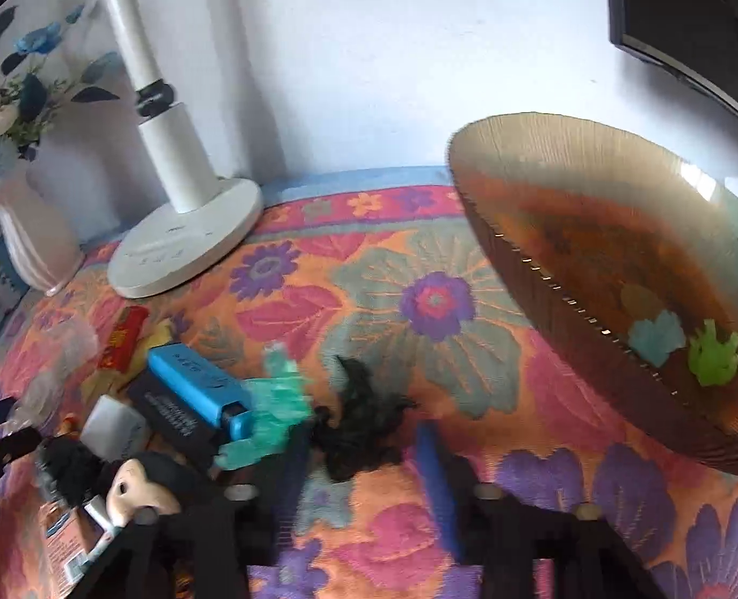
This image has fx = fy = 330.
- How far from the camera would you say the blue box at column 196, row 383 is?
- Around 5.0 inches.
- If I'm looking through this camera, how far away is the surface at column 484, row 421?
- Around 4.8 inches.
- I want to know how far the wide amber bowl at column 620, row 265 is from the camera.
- Around 7.0 inches.
